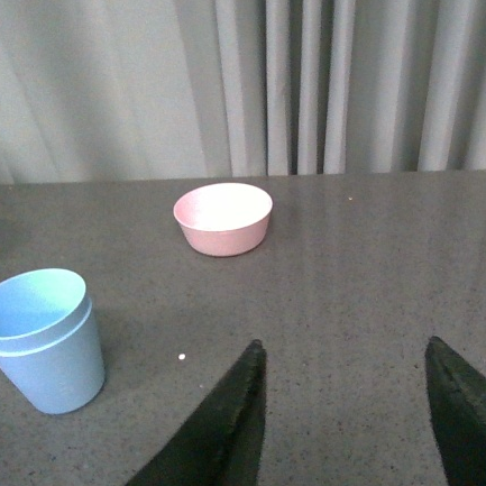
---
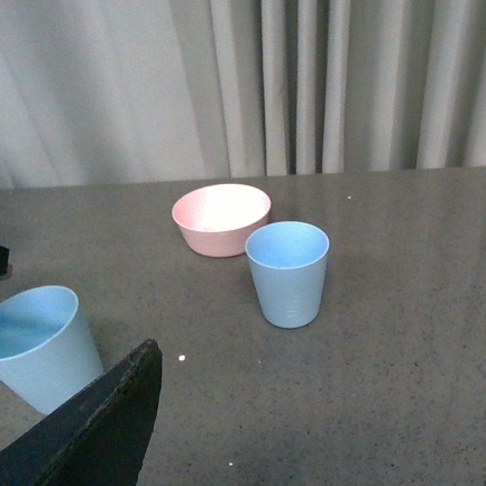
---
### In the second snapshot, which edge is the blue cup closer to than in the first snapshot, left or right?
right

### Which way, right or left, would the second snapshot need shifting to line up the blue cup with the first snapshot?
left

